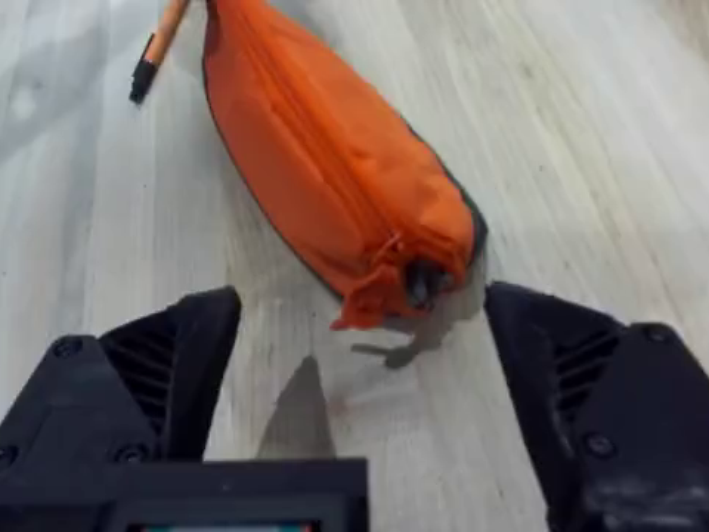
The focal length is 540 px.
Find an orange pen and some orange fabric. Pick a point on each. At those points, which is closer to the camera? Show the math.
Orange pen: pixel (161, 39), depth ≈ 40.4 cm
Orange fabric: pixel (358, 194), depth ≈ 20.0 cm
Compare the depths: 20.0 < 40.4
Answer: orange fabric
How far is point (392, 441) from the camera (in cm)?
23.4
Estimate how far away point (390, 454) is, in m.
0.23
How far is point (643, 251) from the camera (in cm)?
24.1
